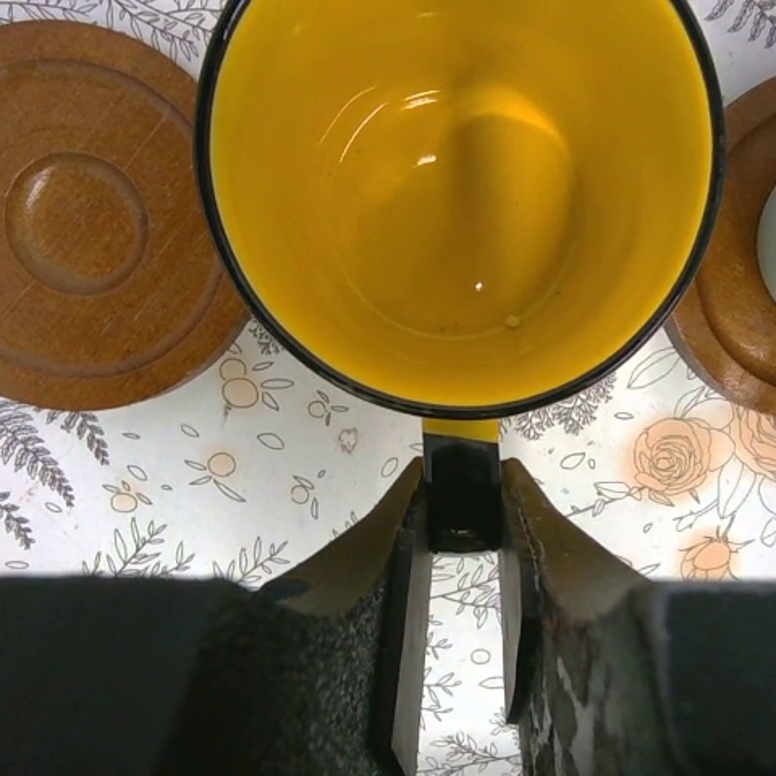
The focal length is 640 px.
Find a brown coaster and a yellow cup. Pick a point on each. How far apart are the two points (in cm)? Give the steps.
Brown coaster: at (92, 298), depth: about 18.5 cm
Yellow cup: at (461, 193), depth: about 16.8 cm
Gap in the image plane: about 11.2 cm
Depth gap = 18.5 - 16.8 = 1.7 cm
Total distance = sqrt(gap in the image plane^2 + depth gap^2) = sqrt(11.2^2 + 1.7^2) = 11.3 cm
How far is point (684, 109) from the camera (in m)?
0.11
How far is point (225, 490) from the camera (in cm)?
20.2
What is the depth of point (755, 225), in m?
0.19
